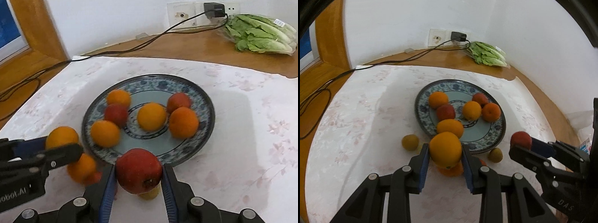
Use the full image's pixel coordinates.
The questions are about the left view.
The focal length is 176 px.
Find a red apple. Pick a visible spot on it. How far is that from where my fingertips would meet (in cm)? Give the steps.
Where the fingertips would meet: pixel (141, 172), depth ≈ 12.9 cm
Red apple: pixel (139, 171), depth ≈ 10.6 cm
Forward = object depth - fingertip depth = 10.6 - 12.9 = -2.3 cm
Right of the fingertips ≈ -0.2 cm
Down from the fingertips ≈ -0.7 cm
Distance = sqrt(forward^2 + right^2 + down^2) = sqrt((-2.3)^2 + (-0.2)^2 + (-0.7)^2) = 2.4 cm
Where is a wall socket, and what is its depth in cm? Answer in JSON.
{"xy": [233, 7], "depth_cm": 43.5}
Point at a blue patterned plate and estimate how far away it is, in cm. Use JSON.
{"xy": [205, 120], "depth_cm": 20.6}
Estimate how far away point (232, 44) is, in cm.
37.7
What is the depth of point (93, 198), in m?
0.082
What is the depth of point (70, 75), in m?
0.394
